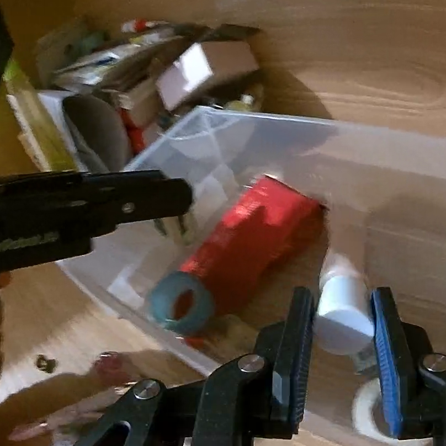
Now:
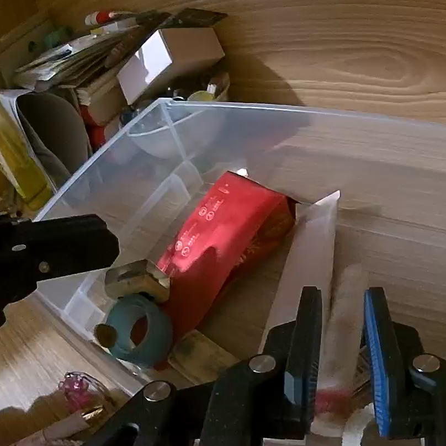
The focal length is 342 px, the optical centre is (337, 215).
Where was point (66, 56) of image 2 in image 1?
[109, 63]
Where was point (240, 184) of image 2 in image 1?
[274, 188]
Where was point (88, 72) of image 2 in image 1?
[130, 78]
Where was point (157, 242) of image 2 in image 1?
[194, 236]
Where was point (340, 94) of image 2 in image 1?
[366, 107]
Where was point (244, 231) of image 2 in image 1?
[277, 231]
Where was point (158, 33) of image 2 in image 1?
[199, 46]
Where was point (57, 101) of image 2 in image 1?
[99, 103]
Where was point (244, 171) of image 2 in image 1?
[277, 176]
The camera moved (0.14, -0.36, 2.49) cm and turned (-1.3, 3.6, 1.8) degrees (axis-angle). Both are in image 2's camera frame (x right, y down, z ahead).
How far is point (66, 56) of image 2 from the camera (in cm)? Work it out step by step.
In image 1: (109, 63)
Lens distortion: too large to triangulate
Depth ≈ 19.3 cm
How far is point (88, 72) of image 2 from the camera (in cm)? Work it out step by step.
In image 1: (130, 78)
Lens distortion: too large to triangulate
Depth ≈ 22.1 cm
